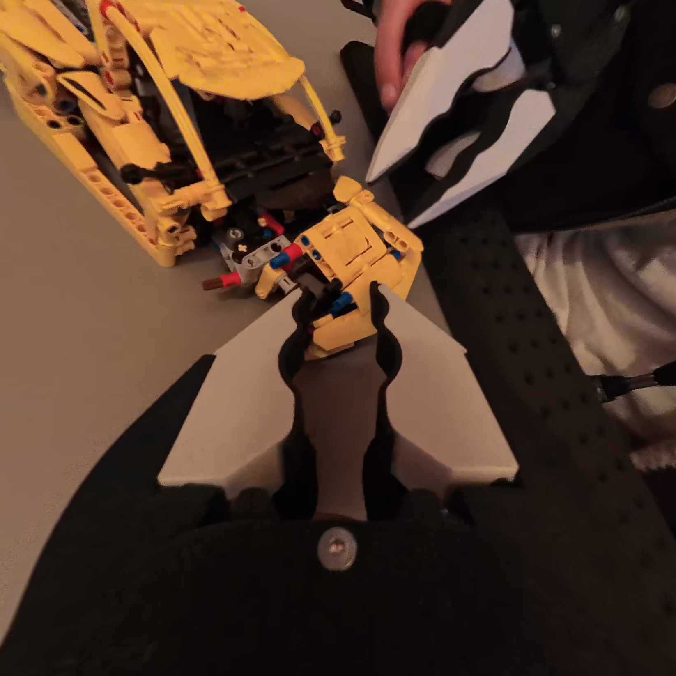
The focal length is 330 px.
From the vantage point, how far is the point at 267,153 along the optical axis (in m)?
0.151

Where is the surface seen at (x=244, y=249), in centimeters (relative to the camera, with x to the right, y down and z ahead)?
(-4.2, -4.0, 14.8)

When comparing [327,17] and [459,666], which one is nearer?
[459,666]

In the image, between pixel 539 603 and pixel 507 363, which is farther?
pixel 507 363

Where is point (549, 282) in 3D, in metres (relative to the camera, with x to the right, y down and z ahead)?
(0.186, -0.049, 0.283)

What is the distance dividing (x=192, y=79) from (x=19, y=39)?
0.237ft

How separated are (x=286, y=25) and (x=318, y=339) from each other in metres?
0.331

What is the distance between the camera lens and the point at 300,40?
0.293 metres

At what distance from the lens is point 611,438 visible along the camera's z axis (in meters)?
0.219

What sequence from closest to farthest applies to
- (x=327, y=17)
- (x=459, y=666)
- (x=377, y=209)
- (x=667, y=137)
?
(x=459, y=666), (x=377, y=209), (x=667, y=137), (x=327, y=17)

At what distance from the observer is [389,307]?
116mm

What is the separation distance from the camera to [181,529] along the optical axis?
58mm

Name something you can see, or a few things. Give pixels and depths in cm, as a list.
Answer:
- partly built yellow lego car (189,65): 12.0 cm
- grey table (15,307): 12.6 cm
- black perforated mat (505,329): 21.8 cm

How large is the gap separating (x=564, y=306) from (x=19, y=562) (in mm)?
345

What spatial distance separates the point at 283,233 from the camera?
15.9 cm

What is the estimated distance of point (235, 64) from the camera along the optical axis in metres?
0.131

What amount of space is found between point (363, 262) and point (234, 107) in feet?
0.301

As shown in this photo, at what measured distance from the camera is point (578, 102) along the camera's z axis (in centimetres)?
17.5
